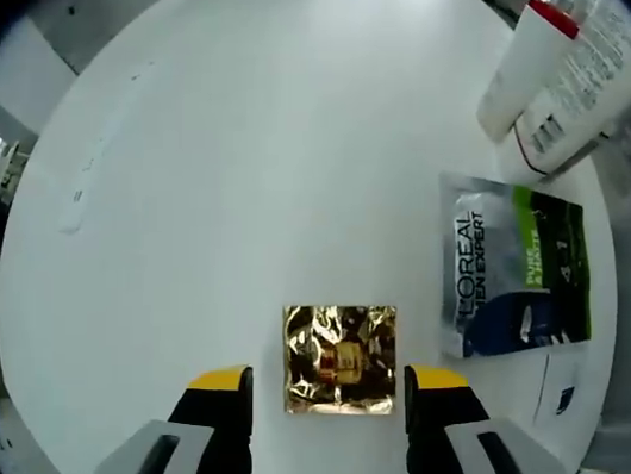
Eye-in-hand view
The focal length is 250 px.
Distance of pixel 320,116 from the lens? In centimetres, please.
17.5
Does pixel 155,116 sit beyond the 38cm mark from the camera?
Nope
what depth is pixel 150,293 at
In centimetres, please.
15.0
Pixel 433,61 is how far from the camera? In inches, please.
7.5
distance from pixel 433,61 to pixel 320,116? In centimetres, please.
14.7
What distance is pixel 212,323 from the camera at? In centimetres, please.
14.0
